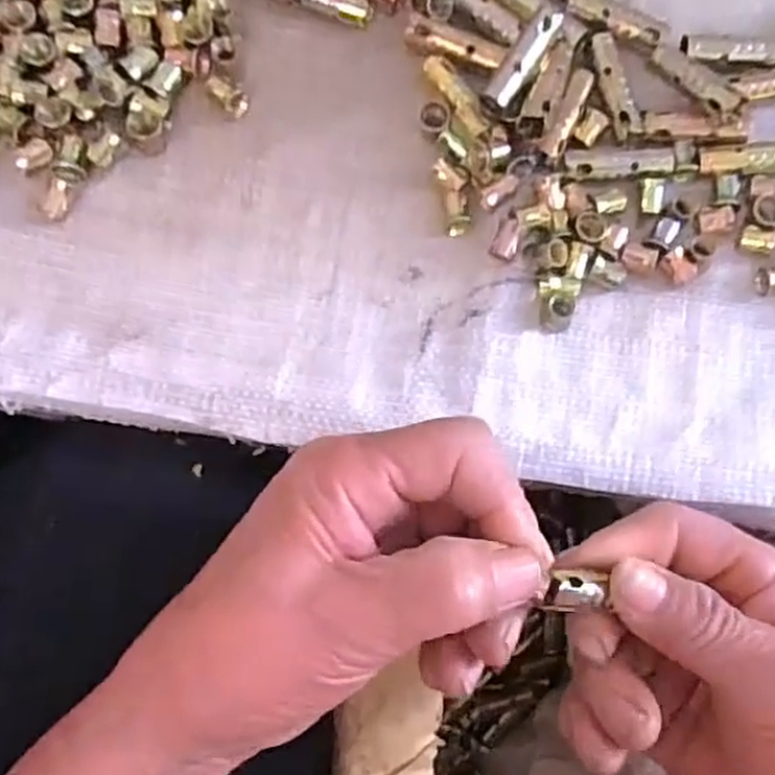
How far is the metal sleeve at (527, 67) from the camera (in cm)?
27.7
